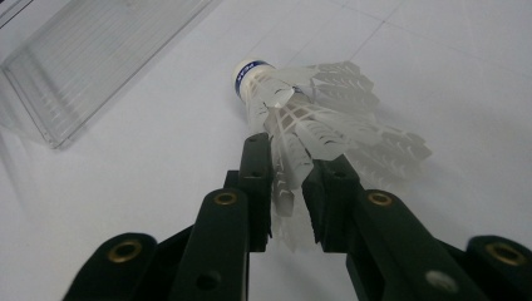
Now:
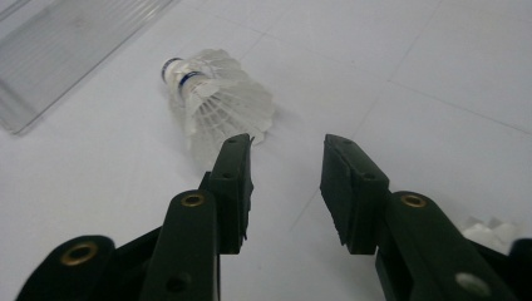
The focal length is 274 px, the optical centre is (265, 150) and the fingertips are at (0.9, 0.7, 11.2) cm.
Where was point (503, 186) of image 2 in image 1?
out of view
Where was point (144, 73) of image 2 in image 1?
[208, 73]
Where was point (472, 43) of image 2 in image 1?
out of view
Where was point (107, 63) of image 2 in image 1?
[162, 56]
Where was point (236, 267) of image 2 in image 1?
out of view
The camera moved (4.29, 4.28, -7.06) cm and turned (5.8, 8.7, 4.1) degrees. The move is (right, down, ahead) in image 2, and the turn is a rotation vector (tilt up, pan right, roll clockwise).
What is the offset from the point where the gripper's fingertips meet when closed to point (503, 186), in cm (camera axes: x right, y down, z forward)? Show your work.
Same point in image 1: out of view, so can't triangulate
Estimated depth: about 16.2 cm
Right of the camera: about 14.3 cm
Down from the camera: about 2.2 cm
Offset = (right, down, depth) - fingertips = (14.3, 2.2, 16.2) - (0.9, 0.7, 11.2) = (13.4, 1.5, 5.0) cm
Between the fingers? no
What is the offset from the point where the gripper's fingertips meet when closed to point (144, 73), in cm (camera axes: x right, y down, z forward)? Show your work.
Same point in image 1: (208, 73)
Lens distortion: small
Corrected for the turn = (208, 73) rotated by (-5.8, -8.7, -4.1) degrees = (160, 105)
Parallax in y = 105 - 73 = 32 px
Pixels from centre = 105 - 150 = -45 px
Depth = (focal length * move down - pixels from centre * move ahead) / parallax = (274 * 4.28 - (-45) * (-7.06)) / 32 = (1172.72 - 317.7) / 32 = 855.02 / 32 = 26.7 cm
Right of the camera = (x - centre x) * depth / focal length = (144 - 265) * 26.7 / 274 = -11.8 cm
Down from the camera = (y - centre y) * depth / focal length = (73 - 150) * 26.7 / 274 = -7.5 cm
Offset = (right, down, depth) - fingertips = (-11.8, -7.5, 26.7) - (0.9, 0.7, 11.2) = (-12.7, -8.2, 15.5) cm
Between the fingers? no
